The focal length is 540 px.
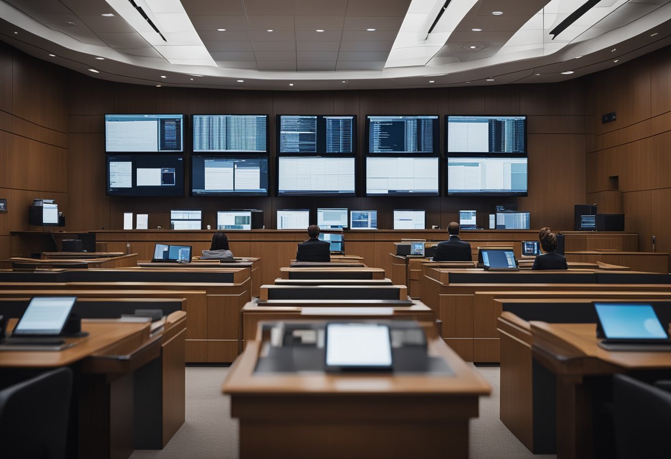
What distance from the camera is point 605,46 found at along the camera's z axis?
8094mm

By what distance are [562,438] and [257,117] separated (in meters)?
8.66

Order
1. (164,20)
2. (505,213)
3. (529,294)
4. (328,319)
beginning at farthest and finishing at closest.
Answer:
1. (505,213)
2. (164,20)
3. (529,294)
4. (328,319)

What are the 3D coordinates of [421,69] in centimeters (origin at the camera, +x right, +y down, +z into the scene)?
(153, -284, 959)

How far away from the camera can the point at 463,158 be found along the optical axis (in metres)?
10.2

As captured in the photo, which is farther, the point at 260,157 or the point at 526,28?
the point at 260,157

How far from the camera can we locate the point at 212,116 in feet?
33.4

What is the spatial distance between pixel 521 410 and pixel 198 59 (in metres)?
8.43

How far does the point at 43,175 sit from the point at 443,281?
7932 mm

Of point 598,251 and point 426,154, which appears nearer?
point 598,251

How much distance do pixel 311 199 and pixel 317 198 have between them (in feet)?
0.37

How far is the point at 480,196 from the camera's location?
33.9ft

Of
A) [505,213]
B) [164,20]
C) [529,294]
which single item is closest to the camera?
[529,294]

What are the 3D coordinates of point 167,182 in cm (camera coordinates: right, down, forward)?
(-316, -89, 1018)

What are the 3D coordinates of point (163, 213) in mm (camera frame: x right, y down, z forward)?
(-3389, -310, 10688)

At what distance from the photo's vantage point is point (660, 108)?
8.26 meters

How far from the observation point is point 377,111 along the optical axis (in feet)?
35.0

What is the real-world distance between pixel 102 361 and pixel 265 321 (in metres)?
0.71

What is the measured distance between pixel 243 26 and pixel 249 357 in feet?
22.0

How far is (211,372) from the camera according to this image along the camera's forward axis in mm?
4449

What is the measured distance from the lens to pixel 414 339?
6.67ft

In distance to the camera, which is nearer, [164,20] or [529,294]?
[529,294]

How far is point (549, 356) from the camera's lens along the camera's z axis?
2.38 m
